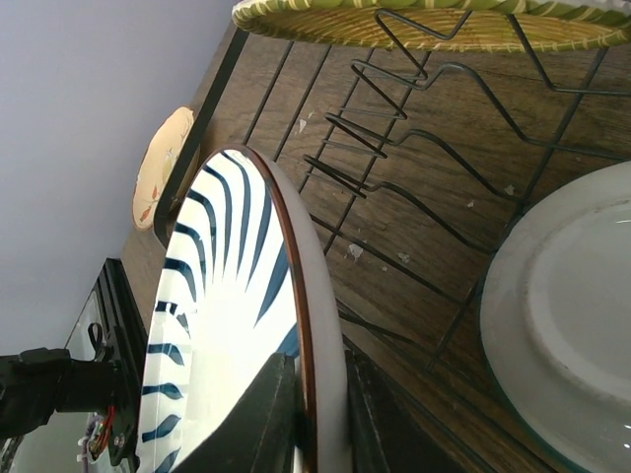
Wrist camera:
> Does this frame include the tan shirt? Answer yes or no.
No.
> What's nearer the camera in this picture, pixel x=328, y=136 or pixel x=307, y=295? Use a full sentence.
In this photo, of pixel x=328, y=136 and pixel x=307, y=295, the one closer to the camera is pixel x=307, y=295.
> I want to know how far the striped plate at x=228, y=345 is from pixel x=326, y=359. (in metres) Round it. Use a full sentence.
Measured point to point, the striped plate at x=228, y=345 and pixel x=326, y=359 are 0.11 metres apart.
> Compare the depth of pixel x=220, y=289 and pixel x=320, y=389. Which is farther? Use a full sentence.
Between pixel x=320, y=389 and pixel x=220, y=289, the one that lies farther from the camera is pixel x=220, y=289.
